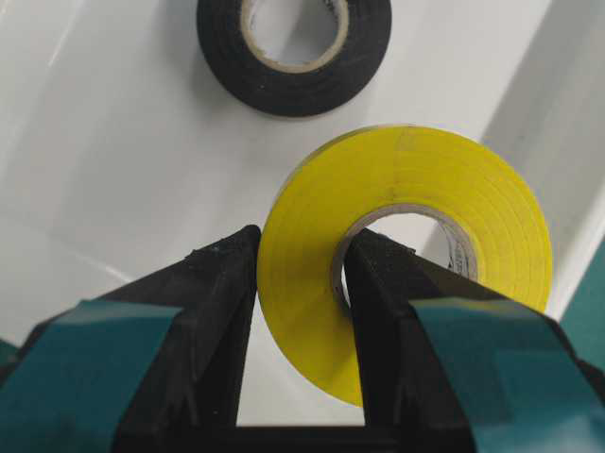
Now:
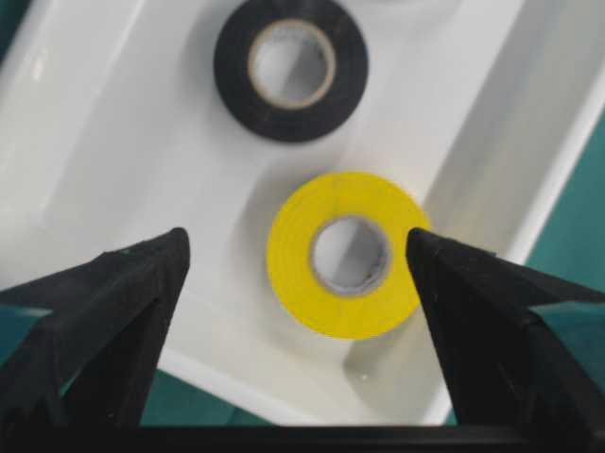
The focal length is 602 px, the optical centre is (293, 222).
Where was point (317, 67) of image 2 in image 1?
[326, 22]
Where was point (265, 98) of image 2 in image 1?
[263, 60]
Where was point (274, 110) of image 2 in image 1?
[275, 74]
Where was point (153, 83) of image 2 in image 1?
[125, 44]
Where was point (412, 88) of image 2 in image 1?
[443, 48]
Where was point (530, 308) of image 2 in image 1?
on the gripper
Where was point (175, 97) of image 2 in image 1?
[152, 62]
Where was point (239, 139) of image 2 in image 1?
[231, 112]
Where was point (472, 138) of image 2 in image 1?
[515, 109]
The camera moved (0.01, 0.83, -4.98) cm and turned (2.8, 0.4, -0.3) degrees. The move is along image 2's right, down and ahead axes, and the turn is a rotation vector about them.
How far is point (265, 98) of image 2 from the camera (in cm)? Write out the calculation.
Same point in image 1: (263, 60)
Lens distortion: small
Corrected for the turn = (263, 60) rotated by (-2.8, -0.4, 0.3) degrees = (260, 91)
Parallax in y = 91 - 98 = -7 px, too small to triangulate
Depth ~ 26.2 cm
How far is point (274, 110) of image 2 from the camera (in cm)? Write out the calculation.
Same point in image 1: (275, 74)
Lens distortion: small
Corrected for the turn = (275, 74) rotated by (-2.8, -0.4, 0.3) degrees = (272, 105)
Parallax in y = 105 - 110 = -5 px, too small to triangulate
Depth ~ 26.1 cm
